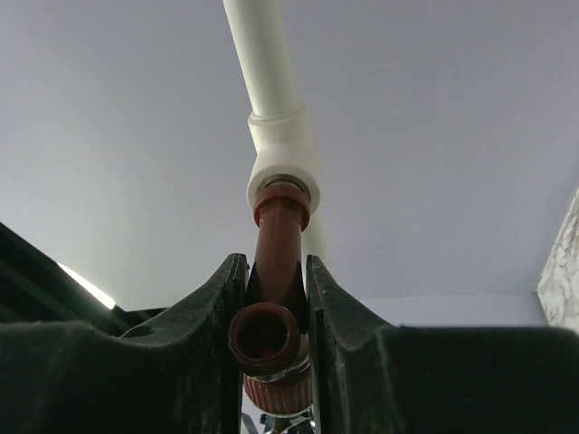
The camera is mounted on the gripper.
the depth at the spot at pixel [185, 322]? No need to be exact.
=> about 8 cm
I want to know how far the spot at pixel [206, 167] is from the camera. No need to be exact.
=> about 66 cm
Give the depth of the spot at pixel [50, 188] relative to the camera. No need to be exact.
=> about 75 cm
